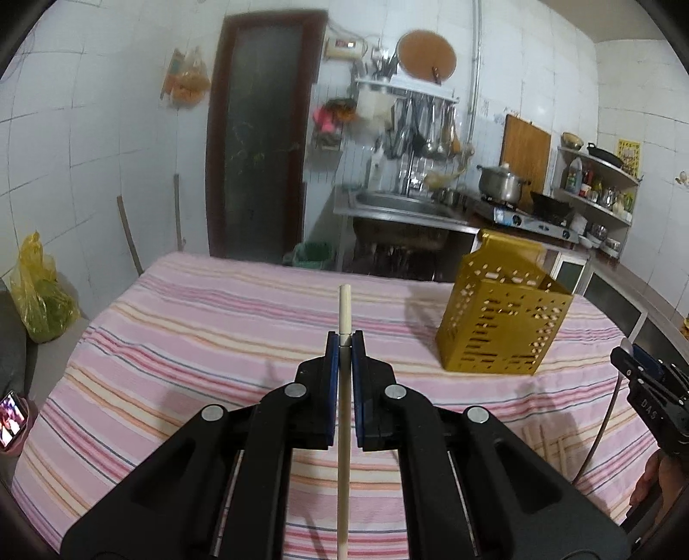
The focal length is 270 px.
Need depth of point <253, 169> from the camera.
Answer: I'd say 1.44 m.
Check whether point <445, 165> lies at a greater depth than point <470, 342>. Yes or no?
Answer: yes
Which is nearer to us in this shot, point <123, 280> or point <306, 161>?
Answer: Point <123, 280>, I think.
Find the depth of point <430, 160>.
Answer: Somewhere near 1.34 m.
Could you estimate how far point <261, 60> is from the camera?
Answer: I'd estimate 1.12 m.
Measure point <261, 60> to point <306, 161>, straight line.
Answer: 0.72 m
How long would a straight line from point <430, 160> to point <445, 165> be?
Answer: Approximately 0.12 m.
